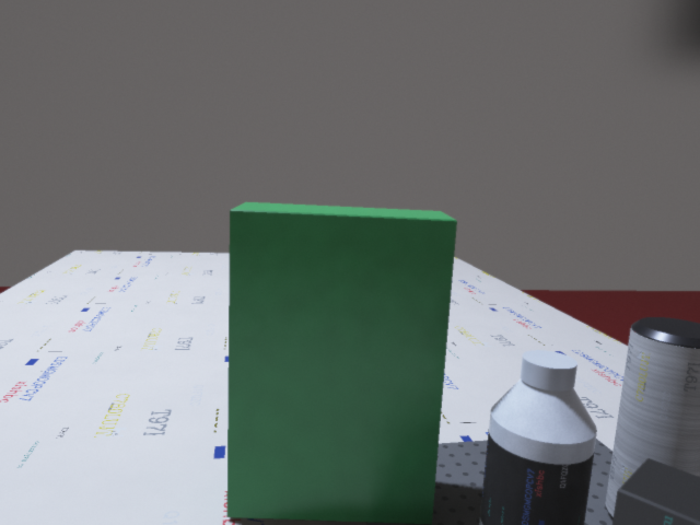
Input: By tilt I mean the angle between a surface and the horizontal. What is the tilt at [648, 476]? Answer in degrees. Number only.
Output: 0
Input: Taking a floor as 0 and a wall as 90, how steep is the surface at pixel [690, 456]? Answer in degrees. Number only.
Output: 90
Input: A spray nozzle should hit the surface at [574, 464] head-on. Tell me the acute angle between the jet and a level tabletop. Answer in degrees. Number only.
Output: 1
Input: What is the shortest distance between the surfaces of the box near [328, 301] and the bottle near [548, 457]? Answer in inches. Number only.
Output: 1
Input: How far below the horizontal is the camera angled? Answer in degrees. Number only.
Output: 11
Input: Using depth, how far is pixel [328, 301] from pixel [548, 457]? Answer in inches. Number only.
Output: 6
